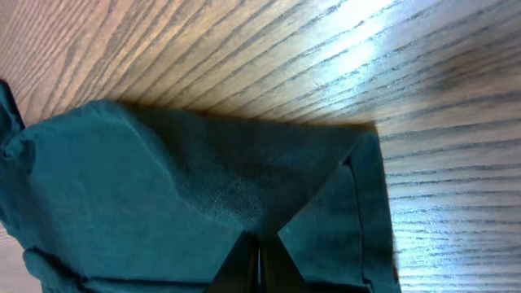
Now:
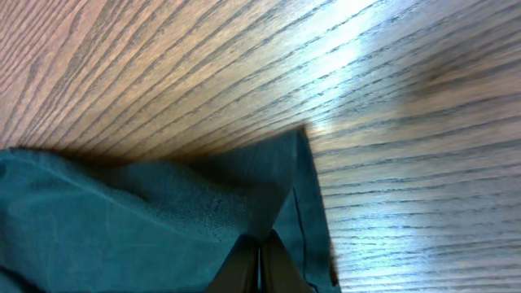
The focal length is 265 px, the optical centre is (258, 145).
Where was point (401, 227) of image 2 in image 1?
[485, 221]
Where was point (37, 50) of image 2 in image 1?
[74, 32]
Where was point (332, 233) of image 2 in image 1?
[395, 226]
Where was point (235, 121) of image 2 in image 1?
[289, 102]
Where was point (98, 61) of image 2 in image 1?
[138, 40]
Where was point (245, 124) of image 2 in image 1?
[301, 105]
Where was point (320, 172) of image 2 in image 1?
[387, 158]
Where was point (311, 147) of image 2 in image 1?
[378, 130]
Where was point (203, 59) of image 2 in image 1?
[256, 33]
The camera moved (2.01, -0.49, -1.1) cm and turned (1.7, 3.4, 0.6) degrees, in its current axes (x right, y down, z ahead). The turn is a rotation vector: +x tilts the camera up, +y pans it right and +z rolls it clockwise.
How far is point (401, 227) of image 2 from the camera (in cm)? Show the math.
Match in image 1: (485, 221)
Lens distortion: small
Corrected for the turn = (485, 221) rotated by (-1.7, -3.4, -0.6) degrees = (462, 224)
Shift in x = 462 - 401 = 61 px
Pixels from centre = 462 - 258 = 204 px
Depth = (focal length * move right - pixels from centre * move ahead) / shift = (265 * 2.01 - 204 * (-1.1)) / 61 = (532.65 - (-224.4)) / 61 = 757.05 / 61 = 12.4 cm
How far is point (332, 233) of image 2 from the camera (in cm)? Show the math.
Match in image 1: (395, 226)
Lens distortion: small
Corrected for the turn = (395, 226) rotated by (-1.7, -3.4, -0.6) degrees = (378, 231)
Shift in x = 378 - 332 = 46 px
Pixels from centre = 378 - 258 = 120 px
Depth = (focal length * move right - pixels from centre * move ahead) / shift = (265 * 2.01 - 120 * (-1.1)) / 46 = (532.65 - (-132)) / 46 = 664.65 / 46 = 14.4 cm
